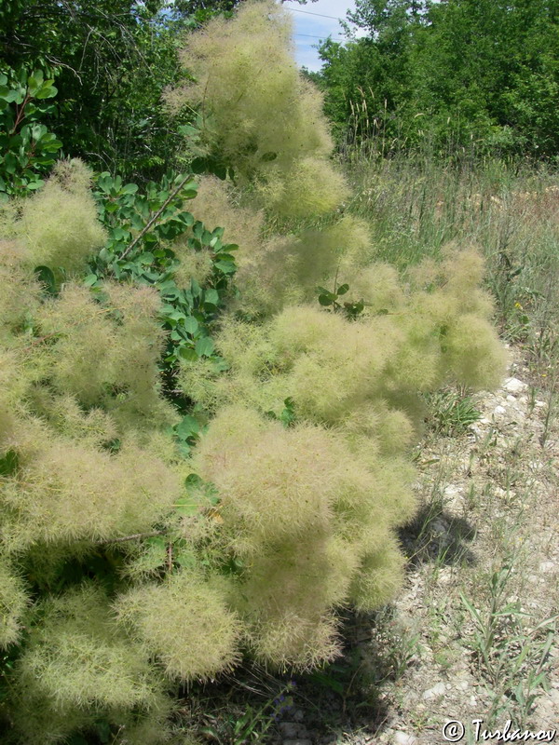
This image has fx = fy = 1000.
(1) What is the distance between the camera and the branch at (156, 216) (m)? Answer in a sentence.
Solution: The camera's distance to the branch at (156, 216) comes out to 2.09 m.
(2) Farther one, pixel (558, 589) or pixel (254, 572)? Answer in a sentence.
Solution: From the camera's viewpoint, the farther of pixel (558, 589) and pixel (254, 572) is pixel (558, 589).
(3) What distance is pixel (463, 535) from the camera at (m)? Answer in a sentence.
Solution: The depth of pixel (463, 535) is 2.66 m.
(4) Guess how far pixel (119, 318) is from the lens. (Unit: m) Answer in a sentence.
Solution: Pixel (119, 318) lies at roughly 1.81 m from the camera.
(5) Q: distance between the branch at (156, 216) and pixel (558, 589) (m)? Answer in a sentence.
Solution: The direct distance between the branch at (156, 216) and pixel (558, 589) works out to 1.33 m.
